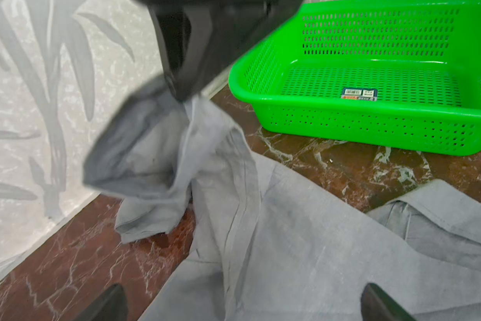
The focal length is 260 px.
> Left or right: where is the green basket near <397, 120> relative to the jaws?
right
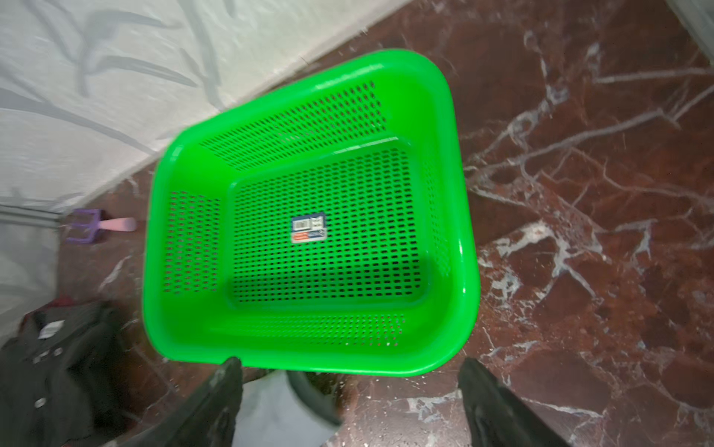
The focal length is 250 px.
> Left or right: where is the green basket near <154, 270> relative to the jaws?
left
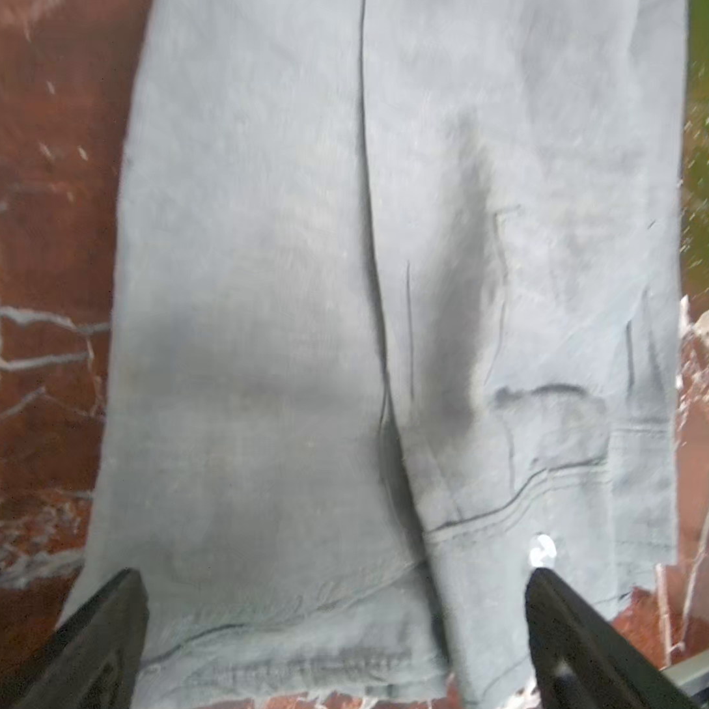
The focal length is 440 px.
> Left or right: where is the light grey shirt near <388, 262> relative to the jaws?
right
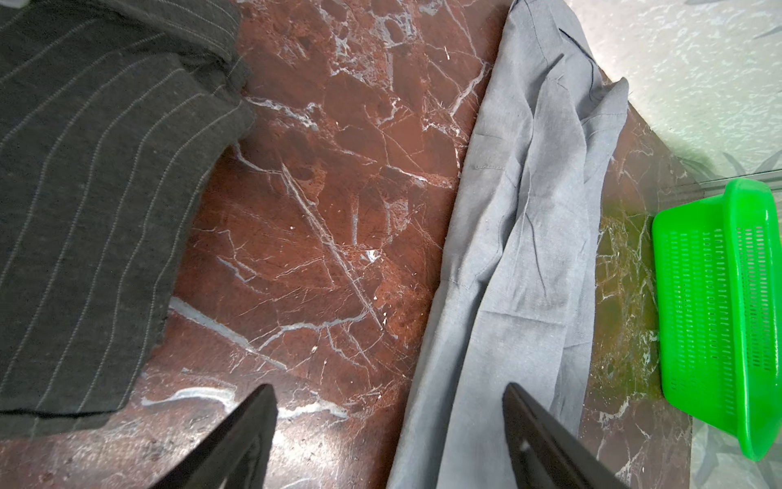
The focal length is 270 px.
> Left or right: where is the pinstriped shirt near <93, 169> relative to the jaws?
left
